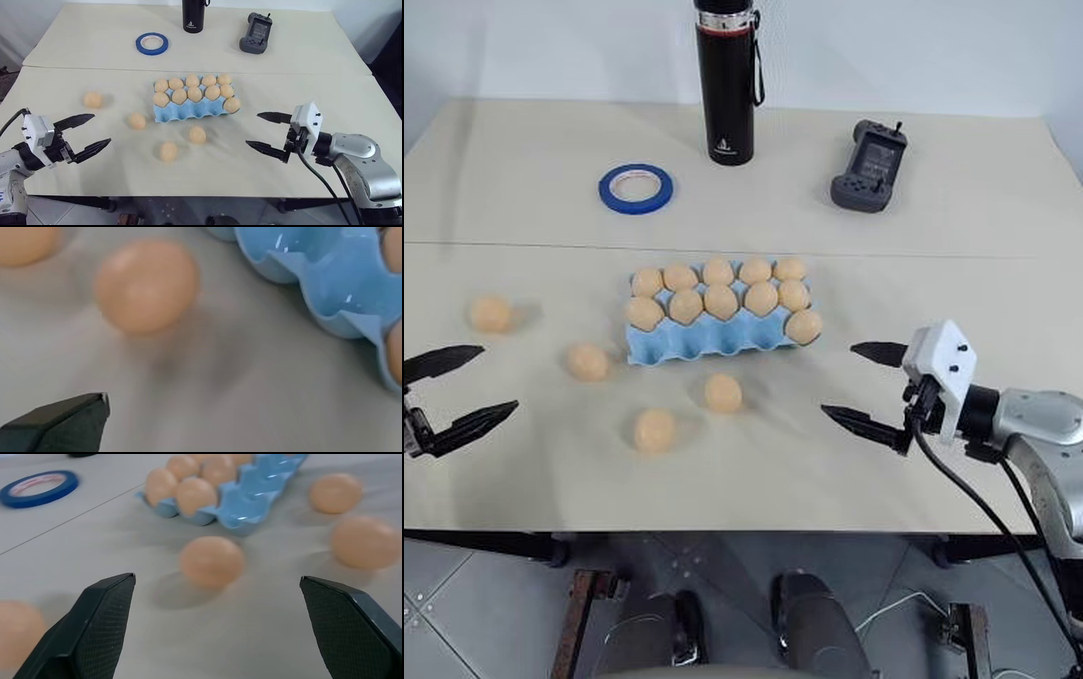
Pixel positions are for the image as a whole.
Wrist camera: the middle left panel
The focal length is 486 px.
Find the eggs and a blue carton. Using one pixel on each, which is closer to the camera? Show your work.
Eggs: pixel (146, 285), depth ≈ 20.4 cm
Blue carton: pixel (338, 278), depth ≈ 22.9 cm
Comparison: 20.4 < 22.9
Closer to the camera: eggs
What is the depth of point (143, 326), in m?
0.212
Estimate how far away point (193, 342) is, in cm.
22.9
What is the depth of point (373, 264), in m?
0.225
